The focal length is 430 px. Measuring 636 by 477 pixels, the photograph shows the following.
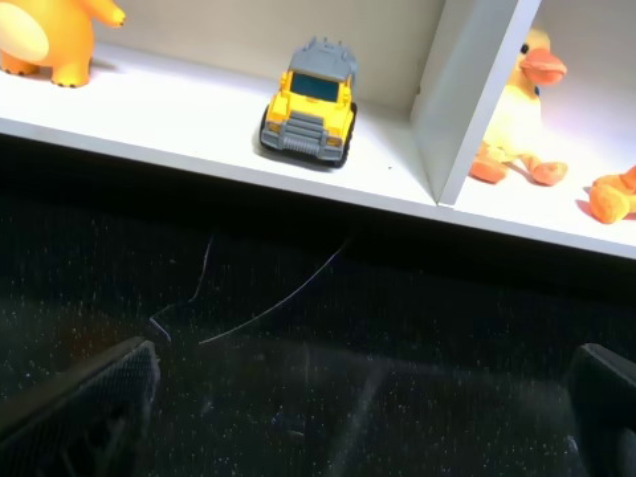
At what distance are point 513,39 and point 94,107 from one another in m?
0.280

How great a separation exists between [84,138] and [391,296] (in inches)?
9.83

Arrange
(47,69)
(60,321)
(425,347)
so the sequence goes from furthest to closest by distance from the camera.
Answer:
(47,69)
(425,347)
(60,321)

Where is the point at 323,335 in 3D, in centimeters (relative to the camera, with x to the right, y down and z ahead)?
(0.5, 6.9, 30.5)

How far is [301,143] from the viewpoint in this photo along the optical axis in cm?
28.5

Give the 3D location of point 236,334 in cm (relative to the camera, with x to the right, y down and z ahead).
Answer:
(-5.4, 6.4, 29.0)

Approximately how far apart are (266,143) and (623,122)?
1.160 ft

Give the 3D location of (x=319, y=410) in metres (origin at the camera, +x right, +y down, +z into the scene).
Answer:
(0.001, 0.103, 0.257)

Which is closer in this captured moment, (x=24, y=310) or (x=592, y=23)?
(x=24, y=310)

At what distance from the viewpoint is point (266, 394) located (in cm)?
25.9

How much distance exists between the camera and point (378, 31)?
0.414m

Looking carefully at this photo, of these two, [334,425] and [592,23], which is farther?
[592,23]

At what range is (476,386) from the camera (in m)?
0.294

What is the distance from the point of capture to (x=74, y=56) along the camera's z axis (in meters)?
0.323

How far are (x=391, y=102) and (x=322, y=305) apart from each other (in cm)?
24.4

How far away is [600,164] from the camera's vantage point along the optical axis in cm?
41.6

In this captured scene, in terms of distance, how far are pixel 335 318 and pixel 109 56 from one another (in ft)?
1.049

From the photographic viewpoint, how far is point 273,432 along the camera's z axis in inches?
9.44

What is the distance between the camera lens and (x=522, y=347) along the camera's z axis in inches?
13.14

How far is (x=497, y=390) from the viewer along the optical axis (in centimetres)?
29.4

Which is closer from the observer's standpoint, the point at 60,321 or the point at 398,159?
the point at 60,321

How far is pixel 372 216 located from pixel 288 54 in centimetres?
18.4

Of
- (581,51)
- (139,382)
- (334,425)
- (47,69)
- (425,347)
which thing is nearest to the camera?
(139,382)
